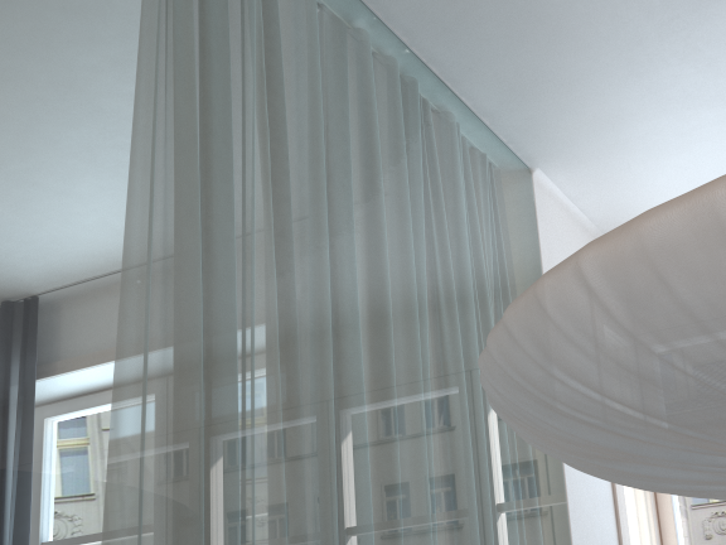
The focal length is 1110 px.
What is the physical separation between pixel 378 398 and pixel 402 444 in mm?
125

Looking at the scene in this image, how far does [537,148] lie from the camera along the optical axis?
343 cm

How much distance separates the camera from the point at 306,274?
86.0 inches

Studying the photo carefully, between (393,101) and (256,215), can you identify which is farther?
(393,101)

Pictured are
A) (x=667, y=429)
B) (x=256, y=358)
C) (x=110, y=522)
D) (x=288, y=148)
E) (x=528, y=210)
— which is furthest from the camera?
(x=528, y=210)

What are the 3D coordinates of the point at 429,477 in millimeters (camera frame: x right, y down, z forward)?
(146, 452, 2438)

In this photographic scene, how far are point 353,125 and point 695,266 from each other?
1.51 metres

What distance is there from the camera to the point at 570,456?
1.60 m

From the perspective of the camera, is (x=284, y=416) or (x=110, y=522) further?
(x=284, y=416)

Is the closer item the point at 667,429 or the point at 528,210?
the point at 667,429

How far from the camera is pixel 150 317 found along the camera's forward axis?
5.72 feet

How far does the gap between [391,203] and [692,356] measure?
1.48 m

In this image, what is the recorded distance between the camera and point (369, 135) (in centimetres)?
258

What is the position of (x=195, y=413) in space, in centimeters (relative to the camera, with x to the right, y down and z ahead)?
(-26, 22, 178)

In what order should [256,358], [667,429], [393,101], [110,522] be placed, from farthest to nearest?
1. [393,101]
2. [256,358]
3. [110,522]
4. [667,429]

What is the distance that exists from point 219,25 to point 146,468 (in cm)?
88

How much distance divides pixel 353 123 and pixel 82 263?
1.00m

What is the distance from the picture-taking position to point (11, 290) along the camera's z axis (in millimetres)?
1513

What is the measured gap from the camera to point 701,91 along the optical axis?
315cm

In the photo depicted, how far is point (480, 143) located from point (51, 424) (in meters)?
1.94

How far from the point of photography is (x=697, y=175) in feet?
12.0

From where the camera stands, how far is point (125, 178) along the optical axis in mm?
1772

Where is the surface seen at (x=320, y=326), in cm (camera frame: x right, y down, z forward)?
(-8, 10, 218)
